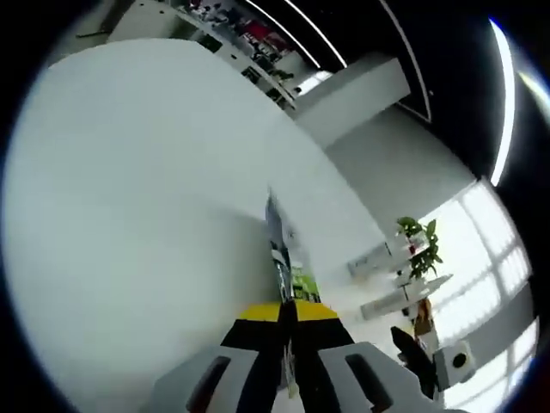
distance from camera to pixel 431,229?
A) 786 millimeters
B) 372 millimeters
A
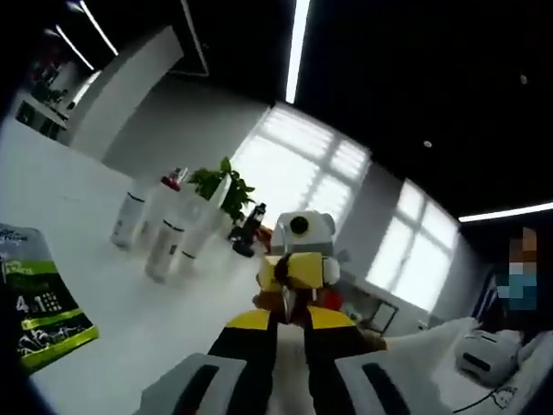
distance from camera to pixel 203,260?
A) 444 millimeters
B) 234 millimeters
A
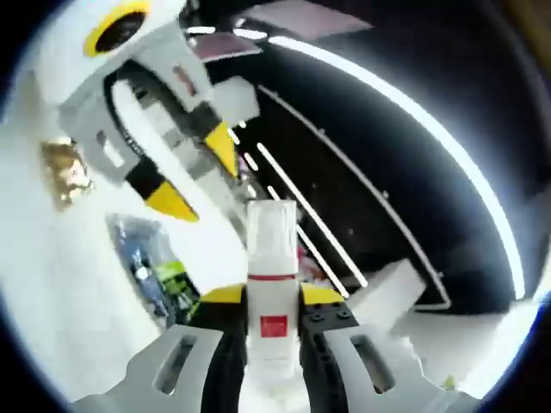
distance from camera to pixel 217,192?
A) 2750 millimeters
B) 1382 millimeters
A
